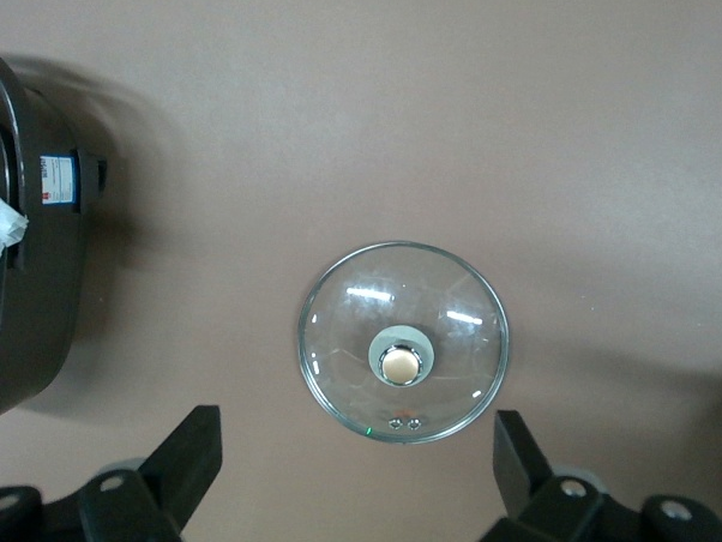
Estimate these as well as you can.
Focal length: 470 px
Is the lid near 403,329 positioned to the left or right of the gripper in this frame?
For the lid near 403,329, it's right.

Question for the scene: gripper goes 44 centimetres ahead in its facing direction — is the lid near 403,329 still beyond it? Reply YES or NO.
NO.

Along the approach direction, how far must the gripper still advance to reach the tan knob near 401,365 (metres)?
About 0.311 metres, forward only.

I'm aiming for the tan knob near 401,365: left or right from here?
Confirmed: right.

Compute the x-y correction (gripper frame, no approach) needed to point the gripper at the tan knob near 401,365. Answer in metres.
Move the gripper 0.024 metres to the right and 0.075 metres down.

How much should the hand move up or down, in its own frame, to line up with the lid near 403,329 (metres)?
The up/down move of the end effector in its own frame that lines it up with the lid near 403,329 is 0.044 metres down.

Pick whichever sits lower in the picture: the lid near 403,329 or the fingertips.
In the picture, the fingertips appear lower than the lid near 403,329.

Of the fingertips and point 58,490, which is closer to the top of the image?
The fingertips are nearer the top of the image than point 58,490.

